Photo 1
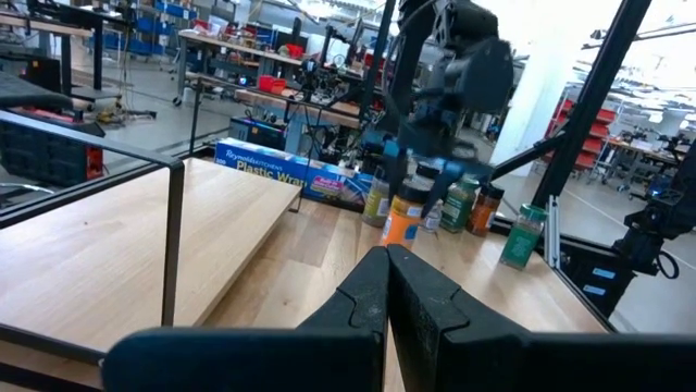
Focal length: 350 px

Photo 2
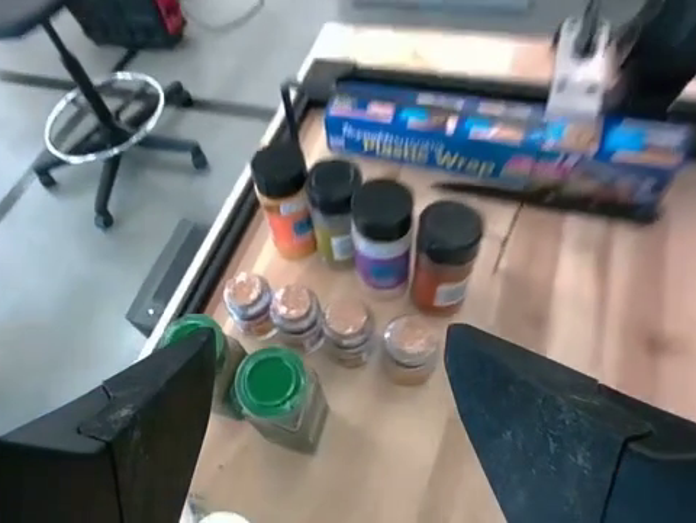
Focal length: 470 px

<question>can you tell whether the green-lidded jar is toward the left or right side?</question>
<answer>Left.</answer>
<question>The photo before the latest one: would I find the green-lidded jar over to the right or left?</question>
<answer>Right.</answer>
